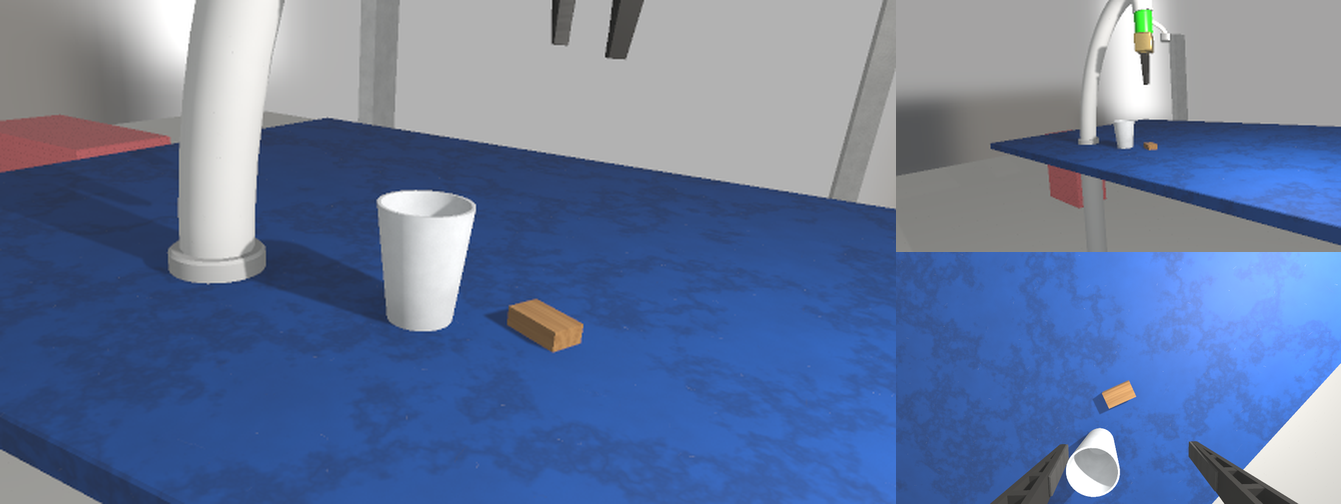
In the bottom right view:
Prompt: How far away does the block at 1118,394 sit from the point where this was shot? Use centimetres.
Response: Close to 35.9 cm.

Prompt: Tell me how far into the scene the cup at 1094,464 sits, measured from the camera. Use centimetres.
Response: The camera is 35.5 cm from the cup at 1094,464.

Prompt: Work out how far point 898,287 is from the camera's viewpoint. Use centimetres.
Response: I'd say 35.8 cm.

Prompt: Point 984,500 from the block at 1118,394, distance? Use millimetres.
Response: They're about 366 mm apart.

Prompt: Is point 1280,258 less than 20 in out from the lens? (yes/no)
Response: yes

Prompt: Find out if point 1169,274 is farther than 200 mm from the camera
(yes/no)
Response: yes

